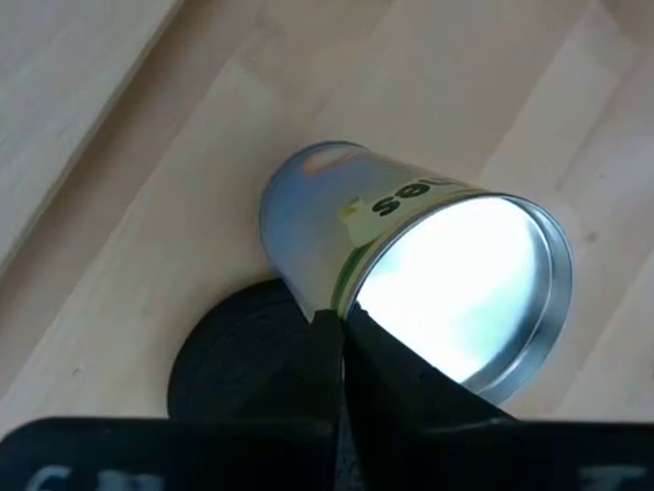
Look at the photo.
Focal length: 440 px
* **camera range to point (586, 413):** 302 mm.
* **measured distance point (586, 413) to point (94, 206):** 323 mm.
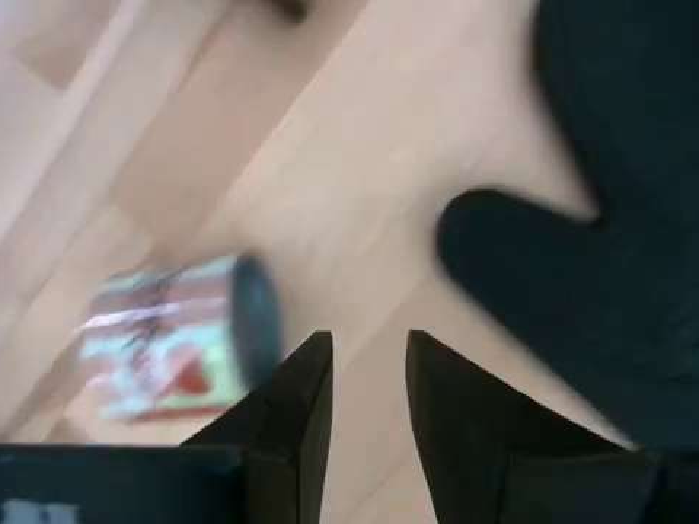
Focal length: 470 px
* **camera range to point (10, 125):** 221 mm.
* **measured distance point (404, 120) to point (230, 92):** 79 mm.
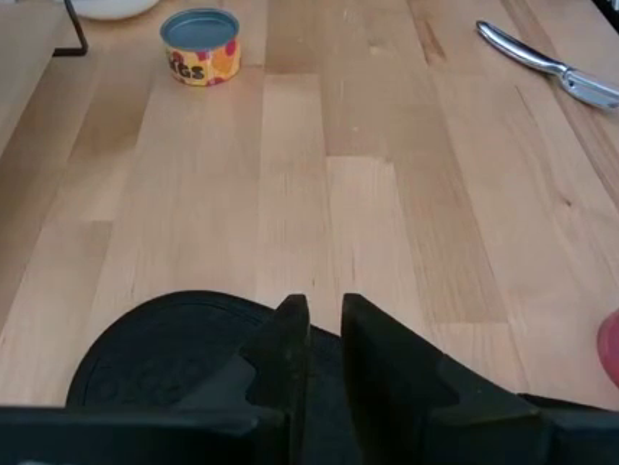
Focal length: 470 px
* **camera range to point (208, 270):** 277 mm.
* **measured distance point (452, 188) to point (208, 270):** 172 mm.
